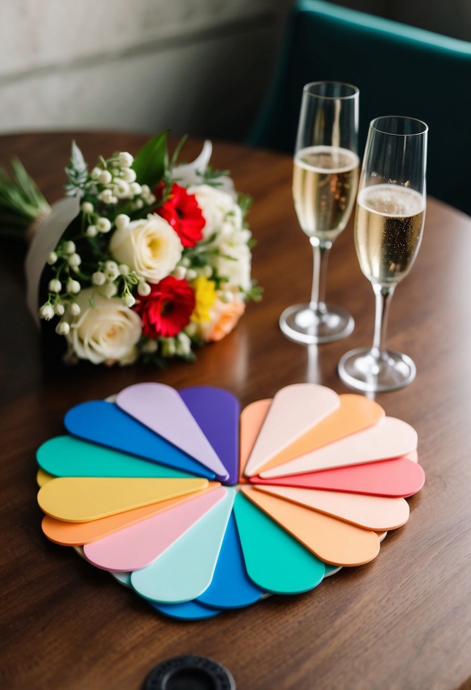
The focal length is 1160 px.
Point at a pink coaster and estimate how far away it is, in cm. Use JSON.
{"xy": [361, 478], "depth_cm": 82.0}
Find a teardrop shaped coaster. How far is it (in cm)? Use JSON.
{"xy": [108, 523], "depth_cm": 78.6}
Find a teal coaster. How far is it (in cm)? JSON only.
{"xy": [95, 461], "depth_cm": 84.2}
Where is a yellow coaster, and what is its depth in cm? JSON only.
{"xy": [108, 495], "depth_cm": 80.7}
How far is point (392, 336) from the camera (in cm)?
99.8
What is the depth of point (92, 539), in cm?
77.1
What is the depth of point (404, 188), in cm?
85.4
